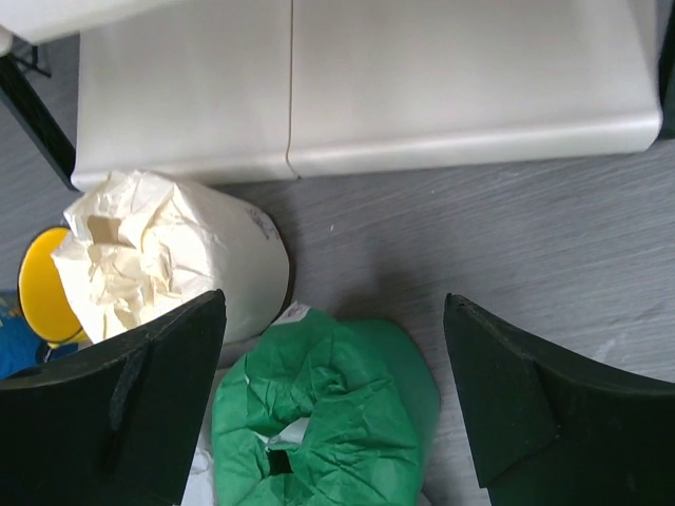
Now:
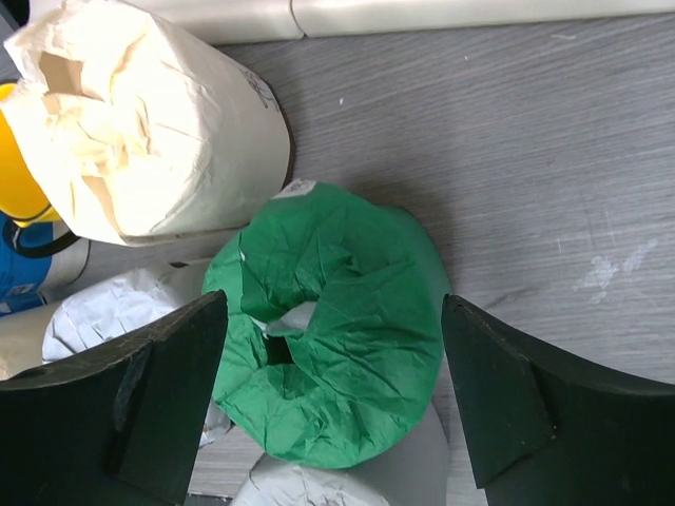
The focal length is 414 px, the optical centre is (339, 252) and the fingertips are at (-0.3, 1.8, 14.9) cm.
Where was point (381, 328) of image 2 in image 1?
[366, 440]
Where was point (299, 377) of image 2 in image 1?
[297, 487]
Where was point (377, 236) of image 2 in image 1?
[358, 358]
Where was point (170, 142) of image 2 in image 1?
[188, 281]
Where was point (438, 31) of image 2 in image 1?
[407, 171]
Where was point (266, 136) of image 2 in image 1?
[268, 263]
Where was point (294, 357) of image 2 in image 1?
[293, 467]
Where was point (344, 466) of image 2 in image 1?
out of view
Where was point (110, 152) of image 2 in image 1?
[139, 291]
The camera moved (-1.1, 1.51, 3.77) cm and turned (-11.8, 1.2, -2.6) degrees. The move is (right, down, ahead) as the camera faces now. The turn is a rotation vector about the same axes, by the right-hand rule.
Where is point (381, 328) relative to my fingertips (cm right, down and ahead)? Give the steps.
Same point in image 1: (366, 440)
Lens distortion: small
Without the rotation = (366, 440) rotated by (11.8, -1.2, 2.6) degrees = (350, 345)
Disparity in x = 350 - 381 = -31 px
Pixels from centre = 350 - 339 = 11 px
Depth = (focal length · move right - pixels from centre · move ahead) / disparity = (414 · (-1.1) - 11 · 3.77) / (-31) = (-455.4 - 41.47) / (-31) = -496.87 / (-31) = 16.0 cm
Right of the camera = (x - centre x) · depth / focal length = (381 - 339) · 16.0 / 414 = 1.6 cm
Down from the camera = (y - centre y) · depth / focal length = (328 - 252) · 16.0 / 414 = 2.9 cm
Offset = (right, down, depth) - fingertips = (1.6, 2.9, 16.0) - (-0.3, 1.8, 14.9) = (1.9, 1.1, 1.1) cm
Would the fingertips close on that exact spot? maybe
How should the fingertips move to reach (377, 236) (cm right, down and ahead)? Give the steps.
Same point in image 1: (358, 358)
Lens distortion: small
Without the rotation = (358, 358) rotated by (11.8, -1.2, 2.6) degrees = (346, 271)
Disparity in y = 271 - 236 = 35 px
Pixels from centre = 271 - 252 = 19 px
Depth = (focal length · move down - pixels from centre · move ahead) / disparity = (414 · 1.51 - 19 · 3.77) / 35 = (625.14 - 71.63) / 35 = 553.51 / 35 = 15.8 cm
Right of the camera = (x - centre x) · depth / focal length = (377 - 339) · 15.8 / 414 = 1.5 cm
Down from the camera = (y - centre y) · depth / focal length = (236 - 252) · 15.8 / 414 = -0.6 cm
Offset = (right, down, depth) - fingertips = (1.5, -0.6, 15.8) - (-0.3, 1.8, 14.9) = (1.8, -2.4, 0.9) cm
Would the fingertips close on that exact spot? no
